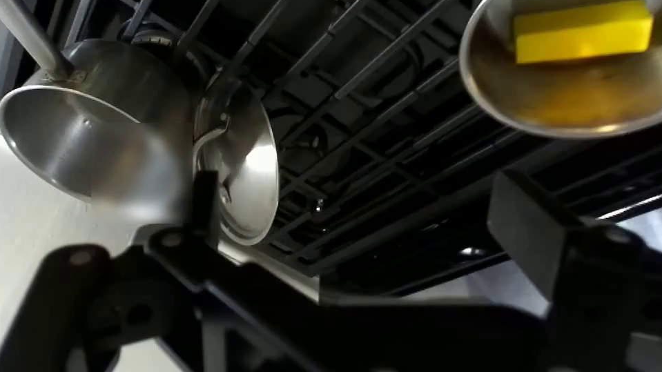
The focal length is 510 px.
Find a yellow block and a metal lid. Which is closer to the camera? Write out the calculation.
Yellow block: pixel (583, 34), depth ≈ 35.3 cm
Metal lid: pixel (255, 164), depth ≈ 50.4 cm
Compare the depths: 35.3 < 50.4
Closer: yellow block
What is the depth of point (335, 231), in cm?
69.3
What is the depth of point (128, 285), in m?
0.110
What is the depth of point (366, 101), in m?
0.506
